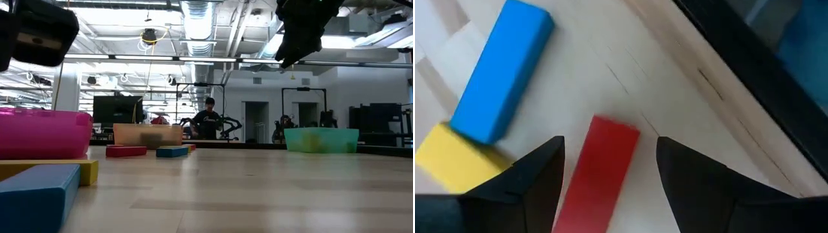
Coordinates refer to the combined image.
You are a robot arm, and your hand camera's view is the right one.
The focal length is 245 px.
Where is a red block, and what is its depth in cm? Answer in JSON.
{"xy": [599, 167], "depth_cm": 11.8}
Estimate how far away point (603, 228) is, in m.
0.12
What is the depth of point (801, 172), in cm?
12.3
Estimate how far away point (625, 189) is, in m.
0.13
